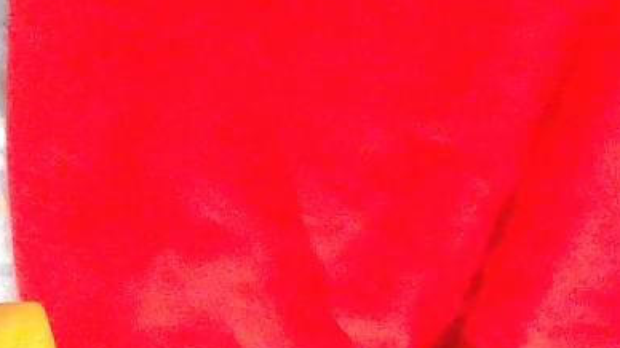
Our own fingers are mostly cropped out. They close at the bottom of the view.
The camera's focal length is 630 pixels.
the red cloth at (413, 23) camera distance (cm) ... 14.1
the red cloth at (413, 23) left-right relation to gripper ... right
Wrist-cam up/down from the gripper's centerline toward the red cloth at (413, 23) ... up
